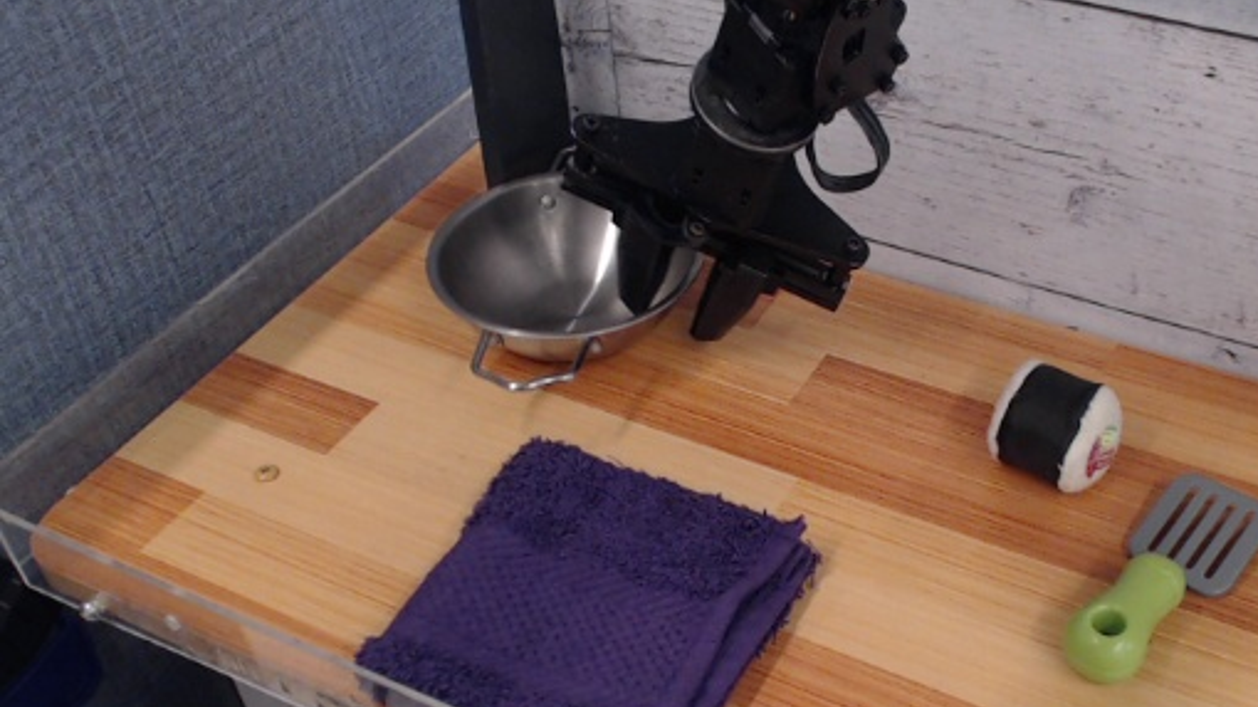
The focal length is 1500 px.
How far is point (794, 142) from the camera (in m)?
0.44
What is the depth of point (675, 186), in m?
0.47
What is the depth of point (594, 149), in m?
0.47
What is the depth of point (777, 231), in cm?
48.2
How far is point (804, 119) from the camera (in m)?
0.44
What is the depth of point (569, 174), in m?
0.49
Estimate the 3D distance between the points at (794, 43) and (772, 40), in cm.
0.6
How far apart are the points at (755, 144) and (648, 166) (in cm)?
5.5
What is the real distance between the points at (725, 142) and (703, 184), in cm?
3.2
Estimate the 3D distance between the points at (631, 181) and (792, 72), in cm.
10.1
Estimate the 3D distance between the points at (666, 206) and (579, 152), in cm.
3.3
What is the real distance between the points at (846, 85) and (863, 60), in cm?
0.9
